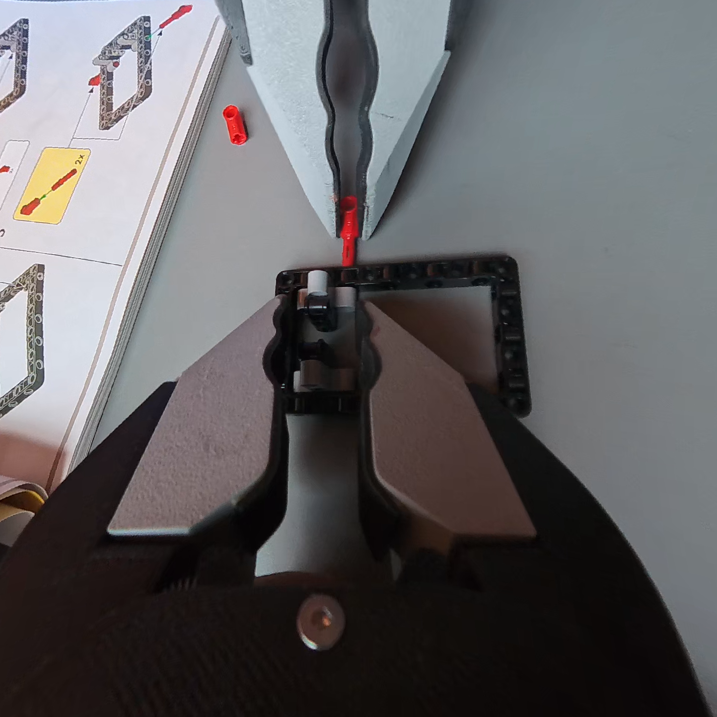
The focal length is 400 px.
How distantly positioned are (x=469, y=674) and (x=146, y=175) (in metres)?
0.208

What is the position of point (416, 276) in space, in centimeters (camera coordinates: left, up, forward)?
(-2.0, 3.1, 14.8)

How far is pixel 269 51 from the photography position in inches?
4.56

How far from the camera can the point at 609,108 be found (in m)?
0.159

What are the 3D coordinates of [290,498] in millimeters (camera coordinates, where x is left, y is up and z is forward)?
(25, -49, 143)

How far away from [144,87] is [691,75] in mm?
236

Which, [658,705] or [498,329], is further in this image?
[498,329]

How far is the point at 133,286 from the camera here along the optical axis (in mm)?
164

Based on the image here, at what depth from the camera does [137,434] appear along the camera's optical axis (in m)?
0.078

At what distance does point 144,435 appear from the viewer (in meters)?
0.078

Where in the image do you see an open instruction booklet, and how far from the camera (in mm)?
(29,176), 184 mm

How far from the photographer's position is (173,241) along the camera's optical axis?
0.172 metres

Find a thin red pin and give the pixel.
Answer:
(348, 227)

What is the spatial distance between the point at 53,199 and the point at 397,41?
17.2 centimetres

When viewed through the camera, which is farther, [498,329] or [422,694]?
[498,329]

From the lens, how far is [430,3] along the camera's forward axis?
0.113m

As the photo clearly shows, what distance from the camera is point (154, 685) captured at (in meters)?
0.044

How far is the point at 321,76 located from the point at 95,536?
13.4 centimetres
